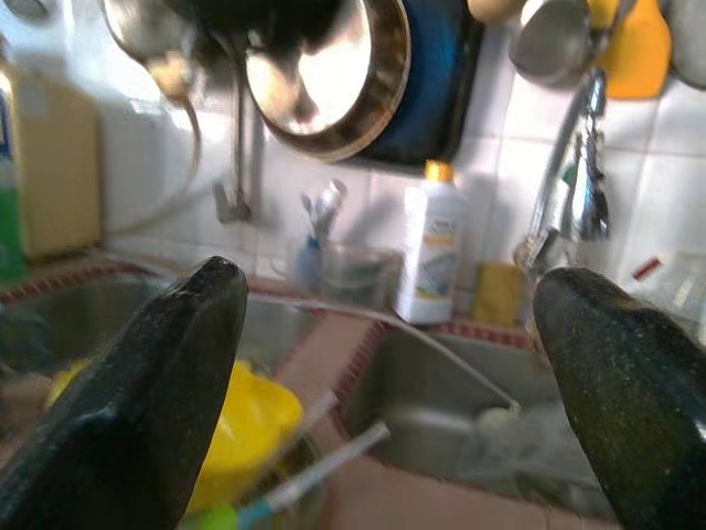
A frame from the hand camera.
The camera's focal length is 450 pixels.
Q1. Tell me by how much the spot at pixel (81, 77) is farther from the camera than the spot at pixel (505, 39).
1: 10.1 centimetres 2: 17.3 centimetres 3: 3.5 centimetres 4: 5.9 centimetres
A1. 2

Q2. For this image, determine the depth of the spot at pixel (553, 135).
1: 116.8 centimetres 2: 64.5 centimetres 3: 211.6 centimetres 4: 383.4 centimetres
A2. 2

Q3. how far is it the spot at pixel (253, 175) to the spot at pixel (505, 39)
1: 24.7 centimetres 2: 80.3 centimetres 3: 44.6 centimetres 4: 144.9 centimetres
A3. 3

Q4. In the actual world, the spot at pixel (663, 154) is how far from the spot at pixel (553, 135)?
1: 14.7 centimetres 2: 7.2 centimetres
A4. 1

